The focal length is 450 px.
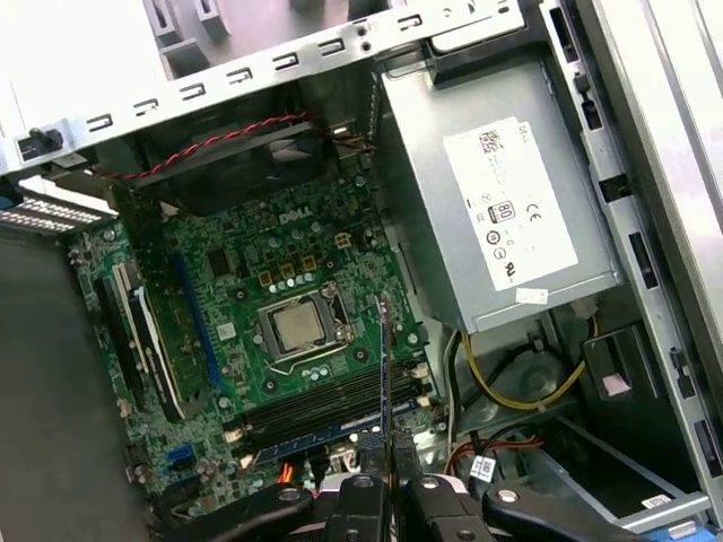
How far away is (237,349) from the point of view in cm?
35.2

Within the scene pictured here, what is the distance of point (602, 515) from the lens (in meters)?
0.224

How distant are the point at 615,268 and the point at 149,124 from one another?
0.227 m

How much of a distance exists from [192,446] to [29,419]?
115mm

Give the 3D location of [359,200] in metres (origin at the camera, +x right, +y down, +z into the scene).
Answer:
(0.000, -0.060, 0.357)

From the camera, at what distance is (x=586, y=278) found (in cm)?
21.5

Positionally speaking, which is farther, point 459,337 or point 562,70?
point 459,337

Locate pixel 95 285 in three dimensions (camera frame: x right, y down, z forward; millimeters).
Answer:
(-205, 7, 345)

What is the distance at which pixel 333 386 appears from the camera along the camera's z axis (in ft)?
1.136

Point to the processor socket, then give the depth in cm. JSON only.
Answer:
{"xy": [296, 329], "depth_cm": 34.8}

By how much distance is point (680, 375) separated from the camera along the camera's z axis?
0.672 ft

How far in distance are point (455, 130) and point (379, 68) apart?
0.048 meters

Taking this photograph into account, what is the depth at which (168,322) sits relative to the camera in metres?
0.297

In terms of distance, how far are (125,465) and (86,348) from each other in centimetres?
9.4

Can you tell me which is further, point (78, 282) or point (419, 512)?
point (78, 282)

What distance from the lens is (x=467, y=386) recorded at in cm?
36.2

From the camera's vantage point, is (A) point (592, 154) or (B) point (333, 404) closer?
(A) point (592, 154)

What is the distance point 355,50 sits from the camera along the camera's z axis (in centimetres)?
20.4
